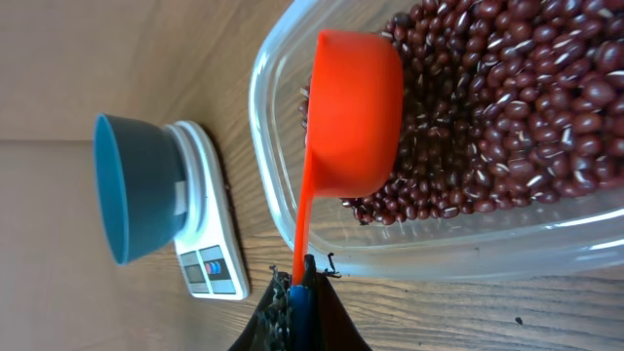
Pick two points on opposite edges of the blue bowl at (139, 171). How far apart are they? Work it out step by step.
Physical span ≈ 13.6 cm
Opposite edges: (134, 120), (148, 252)
Span in pixels = √((148 - 134)² + (252 - 120)²) = 133 px
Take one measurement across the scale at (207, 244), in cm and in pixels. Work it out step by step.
Physical span ≈ 21.1 cm
Opposite edges: (176, 121), (219, 299)
Span in pixels = √((219 - 176)² + (299 - 121)²) = 183 px
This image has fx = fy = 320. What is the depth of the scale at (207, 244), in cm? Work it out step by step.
Depth = focal length · physical span / span in pixels = 320 · 21.1 / 183 = 36.9 cm
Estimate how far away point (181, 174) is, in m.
0.332
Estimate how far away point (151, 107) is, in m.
0.546
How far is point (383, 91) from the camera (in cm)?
10.3
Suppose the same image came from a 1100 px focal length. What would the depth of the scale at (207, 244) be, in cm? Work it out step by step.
Depth = focal length · physical span / span in pixels = 1100 · 21.1 / 183 = 126.8 cm
